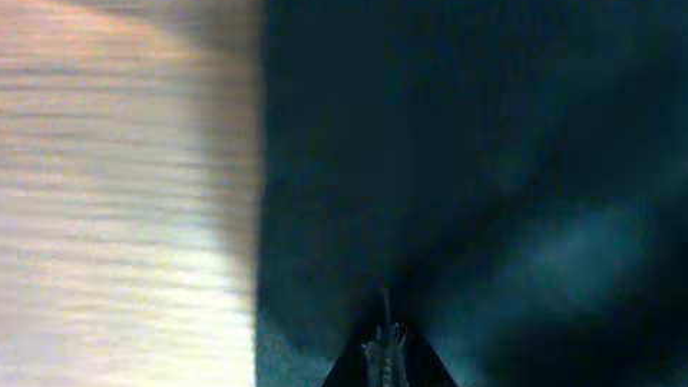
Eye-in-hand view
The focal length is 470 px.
Input: Checking: how far is the black fabric located at (542, 136) from my camera right now? In inches, please. Leave out the unit.
Output: 3.0
Input: Has pixel (234, 9) got more than 1 in of space between it and the camera? (Y/N)
Output: Y.
Input: How far back from the lens is pixel (72, 324)? In inches, please. Leave out the unit.
Output: 4.2
Input: Say the depth of pixel (472, 260). In inches, please. Leave out the unit.
Output: 3.5
